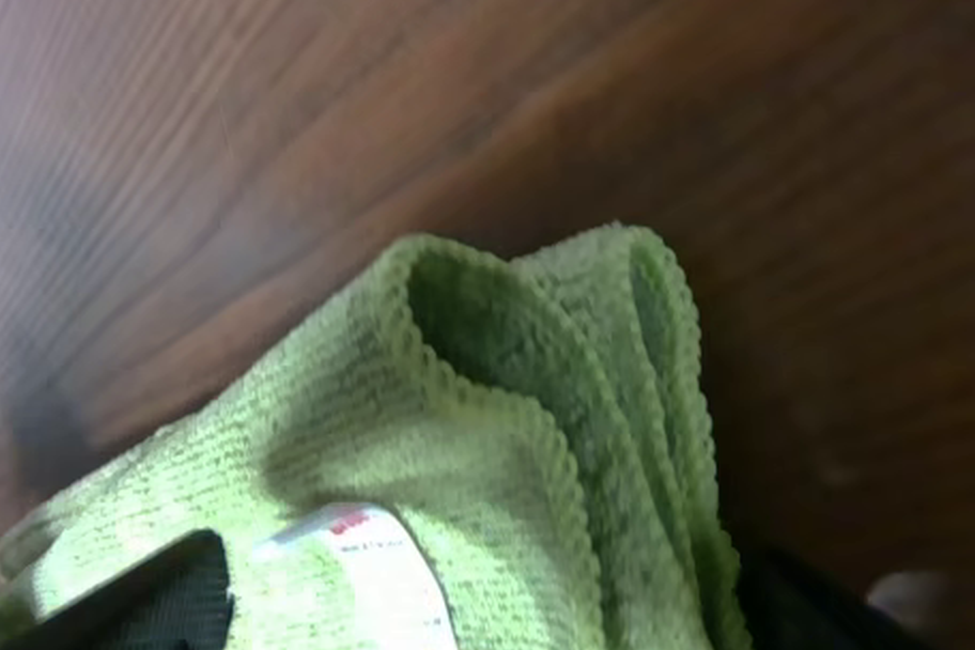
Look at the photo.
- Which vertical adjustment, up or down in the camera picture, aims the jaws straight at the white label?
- down
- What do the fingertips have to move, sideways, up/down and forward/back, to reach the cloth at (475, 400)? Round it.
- left by 0 cm, up by 3 cm, forward by 0 cm
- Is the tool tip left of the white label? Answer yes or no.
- no
